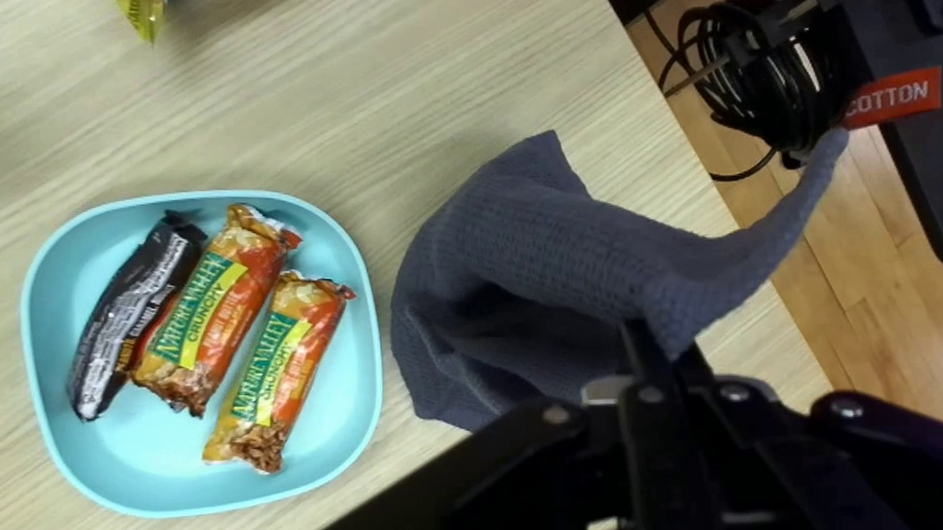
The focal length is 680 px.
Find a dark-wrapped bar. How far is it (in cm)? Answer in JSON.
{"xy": [132, 318], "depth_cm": 38.3}
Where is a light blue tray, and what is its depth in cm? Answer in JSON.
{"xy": [152, 464], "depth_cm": 41.3}
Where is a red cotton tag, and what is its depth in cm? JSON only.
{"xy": [894, 98], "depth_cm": 42.0}
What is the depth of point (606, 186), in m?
0.477
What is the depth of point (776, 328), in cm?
52.4
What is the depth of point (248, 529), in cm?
43.7
